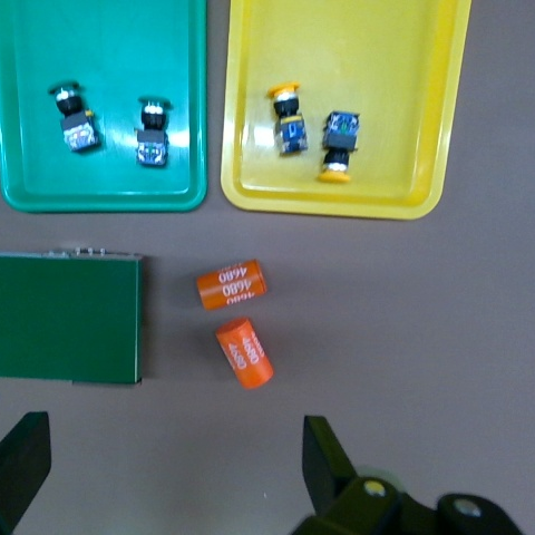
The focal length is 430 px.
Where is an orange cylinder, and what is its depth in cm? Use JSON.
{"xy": [236, 337], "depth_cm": 53.4}
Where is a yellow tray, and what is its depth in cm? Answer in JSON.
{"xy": [380, 60], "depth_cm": 50.9}
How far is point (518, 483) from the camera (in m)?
0.598
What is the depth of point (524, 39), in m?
0.498
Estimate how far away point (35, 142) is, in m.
0.538
